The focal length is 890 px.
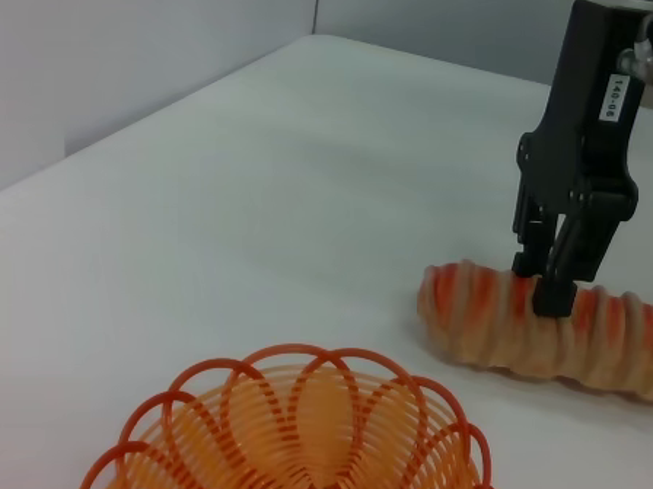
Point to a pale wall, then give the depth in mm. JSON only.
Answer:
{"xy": [76, 15], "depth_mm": 548}

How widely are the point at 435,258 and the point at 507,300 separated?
10.5cm

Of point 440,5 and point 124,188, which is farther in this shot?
point 440,5

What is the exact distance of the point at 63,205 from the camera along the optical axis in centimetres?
53.5

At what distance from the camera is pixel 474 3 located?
87.1 centimetres

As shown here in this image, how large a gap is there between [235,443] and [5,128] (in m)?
0.278

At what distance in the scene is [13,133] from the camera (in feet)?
1.743

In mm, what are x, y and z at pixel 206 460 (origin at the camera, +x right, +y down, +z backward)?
(-45, 81, -333)

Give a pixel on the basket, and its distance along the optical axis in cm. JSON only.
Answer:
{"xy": [295, 463], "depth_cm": 34.9}

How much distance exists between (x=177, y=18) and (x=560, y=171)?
0.364 m

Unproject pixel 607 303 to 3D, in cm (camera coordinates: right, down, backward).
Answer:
(13.5, 2.8, -43.1)

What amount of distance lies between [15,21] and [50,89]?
5.7cm

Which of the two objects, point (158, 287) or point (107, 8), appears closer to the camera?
point (158, 287)

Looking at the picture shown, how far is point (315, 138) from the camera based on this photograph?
2.198 feet

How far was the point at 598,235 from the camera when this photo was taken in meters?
0.385

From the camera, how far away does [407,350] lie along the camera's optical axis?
0.446 meters

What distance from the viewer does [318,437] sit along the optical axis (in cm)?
35.8

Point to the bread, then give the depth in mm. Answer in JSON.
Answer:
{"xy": [617, 342], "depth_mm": 415}

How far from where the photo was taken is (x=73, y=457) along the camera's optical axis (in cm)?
35.8

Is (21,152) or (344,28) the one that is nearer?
(21,152)
